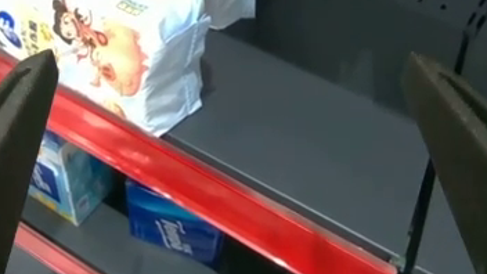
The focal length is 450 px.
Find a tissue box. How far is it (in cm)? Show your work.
Location: (165, 226)
Edge pixels: (127, 205), (219, 251)
Size in the image = √((219 − 127)² + (251 − 205)²) = 103 px
True size ≈ 14.8 cm
Distance from the camera = focal length × true size / size in the image = 450 × 14.8 / 103 = 64.7 cm
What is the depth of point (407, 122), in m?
0.37
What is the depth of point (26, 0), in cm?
32.6
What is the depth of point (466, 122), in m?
0.10
